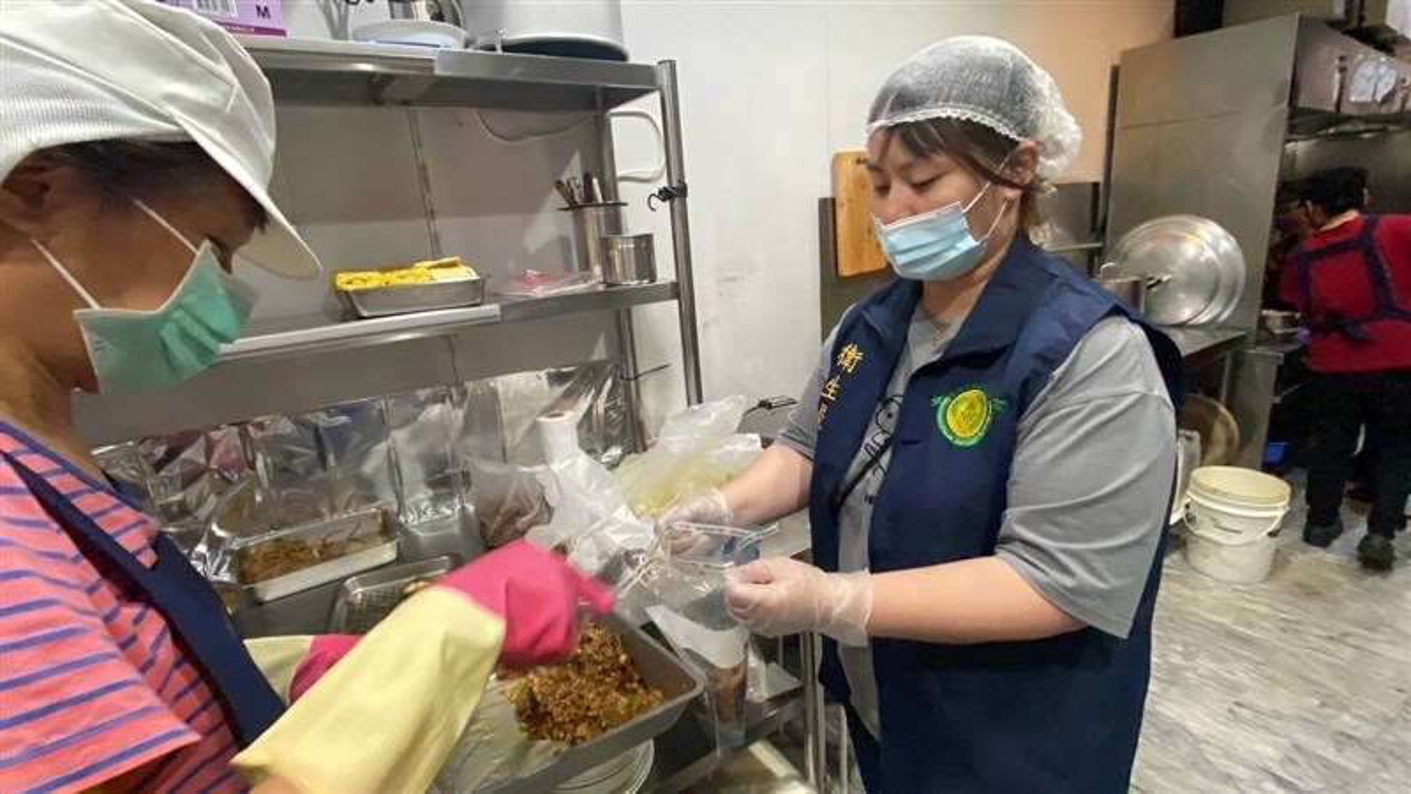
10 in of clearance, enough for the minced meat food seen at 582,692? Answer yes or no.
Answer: yes
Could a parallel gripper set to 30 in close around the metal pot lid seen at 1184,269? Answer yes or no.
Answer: yes
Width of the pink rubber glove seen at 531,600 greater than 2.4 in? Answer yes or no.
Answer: yes
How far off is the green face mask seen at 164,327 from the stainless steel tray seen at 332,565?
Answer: 25.4 in
